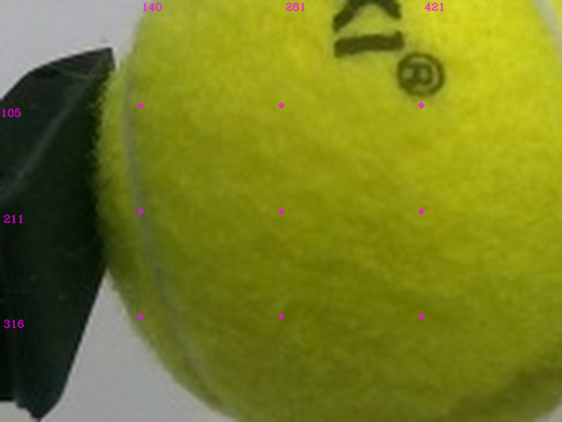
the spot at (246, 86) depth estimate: 77 millimetres
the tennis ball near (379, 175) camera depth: 73 millimetres
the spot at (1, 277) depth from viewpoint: 79 millimetres
